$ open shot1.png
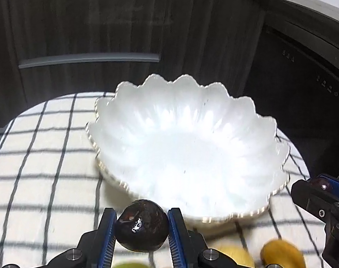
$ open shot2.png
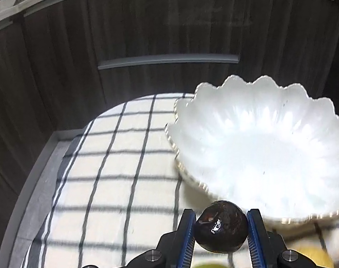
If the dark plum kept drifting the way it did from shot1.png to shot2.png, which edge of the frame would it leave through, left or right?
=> right
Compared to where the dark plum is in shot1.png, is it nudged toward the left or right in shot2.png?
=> right
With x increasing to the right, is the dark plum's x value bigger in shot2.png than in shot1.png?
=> yes
